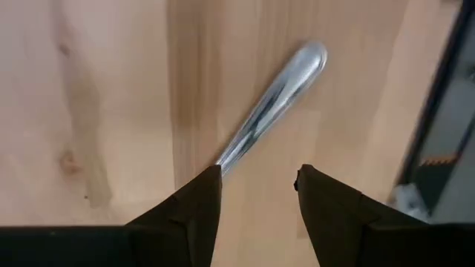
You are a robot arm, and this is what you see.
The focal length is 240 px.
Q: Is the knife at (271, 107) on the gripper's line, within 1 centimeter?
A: no
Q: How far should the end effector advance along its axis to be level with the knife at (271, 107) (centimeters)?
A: 3.9 centimeters
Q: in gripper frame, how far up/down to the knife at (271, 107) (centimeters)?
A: up by 2.3 centimeters
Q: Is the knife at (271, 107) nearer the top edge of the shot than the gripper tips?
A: yes
